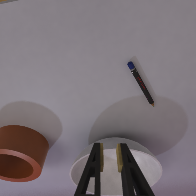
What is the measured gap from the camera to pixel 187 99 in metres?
0.225

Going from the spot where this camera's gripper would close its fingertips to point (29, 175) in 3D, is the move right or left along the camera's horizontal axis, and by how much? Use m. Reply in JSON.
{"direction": "left", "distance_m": 0.131}

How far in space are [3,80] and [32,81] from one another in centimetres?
4.0

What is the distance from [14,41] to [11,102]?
0.097 meters

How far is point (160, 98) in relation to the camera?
22.4 cm

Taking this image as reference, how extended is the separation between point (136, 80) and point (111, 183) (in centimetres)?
23.4

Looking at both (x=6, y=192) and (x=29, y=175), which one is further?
(x=6, y=192)

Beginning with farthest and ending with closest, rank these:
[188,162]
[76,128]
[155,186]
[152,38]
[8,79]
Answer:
[155,186]
[188,162]
[76,128]
[8,79]
[152,38]

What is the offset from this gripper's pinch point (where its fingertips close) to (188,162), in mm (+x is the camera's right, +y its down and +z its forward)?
(191, 109, 224)

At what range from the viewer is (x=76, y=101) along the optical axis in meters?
0.227

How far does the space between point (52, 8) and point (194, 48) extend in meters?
0.171

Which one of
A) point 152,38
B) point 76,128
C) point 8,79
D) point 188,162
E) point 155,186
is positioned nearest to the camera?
point 152,38

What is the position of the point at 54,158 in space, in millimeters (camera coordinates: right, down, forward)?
(-93, 129, 316)

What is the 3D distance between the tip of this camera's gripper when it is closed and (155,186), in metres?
0.381

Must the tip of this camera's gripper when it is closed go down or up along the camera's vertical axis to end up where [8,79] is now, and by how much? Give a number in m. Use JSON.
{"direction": "up", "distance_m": 0.059}

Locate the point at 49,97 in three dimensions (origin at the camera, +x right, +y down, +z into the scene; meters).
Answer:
(-0.073, -0.001, 0.223)

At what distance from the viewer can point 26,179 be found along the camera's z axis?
0.887 feet

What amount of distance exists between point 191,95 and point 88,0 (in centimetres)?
19.0

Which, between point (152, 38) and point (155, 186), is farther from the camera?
point (155, 186)

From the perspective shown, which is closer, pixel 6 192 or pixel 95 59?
pixel 95 59

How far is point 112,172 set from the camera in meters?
0.319

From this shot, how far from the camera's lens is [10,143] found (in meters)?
0.228

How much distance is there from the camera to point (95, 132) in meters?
0.268

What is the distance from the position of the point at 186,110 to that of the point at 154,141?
3.31 inches

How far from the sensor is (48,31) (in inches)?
6.66

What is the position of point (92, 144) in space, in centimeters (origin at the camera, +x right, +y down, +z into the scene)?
(-0.9, 7.6, 23.9)

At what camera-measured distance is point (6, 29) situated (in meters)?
0.168
